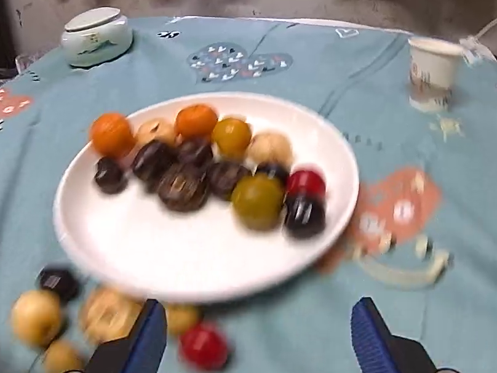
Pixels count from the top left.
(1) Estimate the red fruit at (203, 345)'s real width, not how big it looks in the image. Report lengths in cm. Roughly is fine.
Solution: Roughly 3 cm.
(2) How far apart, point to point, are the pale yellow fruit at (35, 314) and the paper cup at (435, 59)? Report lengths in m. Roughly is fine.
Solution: Roughly 0.46 m.
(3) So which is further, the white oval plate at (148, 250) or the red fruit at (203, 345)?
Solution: The white oval plate.
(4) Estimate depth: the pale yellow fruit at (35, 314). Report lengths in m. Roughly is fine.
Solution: Roughly 0.21 m.
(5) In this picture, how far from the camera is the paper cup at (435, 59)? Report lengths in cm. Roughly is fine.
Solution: Roughly 38 cm.
